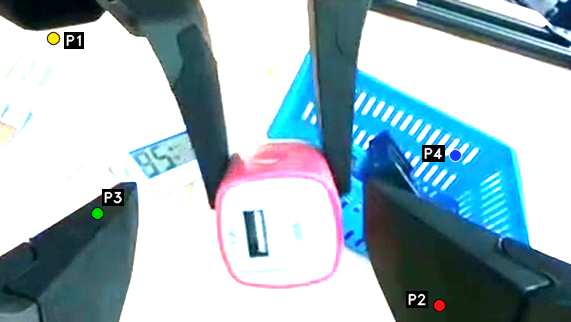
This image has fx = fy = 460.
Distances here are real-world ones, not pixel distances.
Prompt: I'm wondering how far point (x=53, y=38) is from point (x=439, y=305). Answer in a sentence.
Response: The estimated distance from point (x=53, y=38) to point (x=439, y=305) is 31.6 centimeters.

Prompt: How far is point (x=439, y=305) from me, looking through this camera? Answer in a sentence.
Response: Judging by eye, point (x=439, y=305) is 8.3 centimeters from the camera.

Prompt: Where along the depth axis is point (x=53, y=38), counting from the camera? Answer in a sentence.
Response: Point (x=53, y=38) sits 30.7 centimeters from the camera.

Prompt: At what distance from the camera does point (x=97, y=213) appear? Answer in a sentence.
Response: From the lens, point (x=97, y=213) is about 8.3 centimeters away.

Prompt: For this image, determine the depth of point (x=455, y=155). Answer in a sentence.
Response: From where the picture was taken, point (x=455, y=155) is about 33.9 centimeters away.

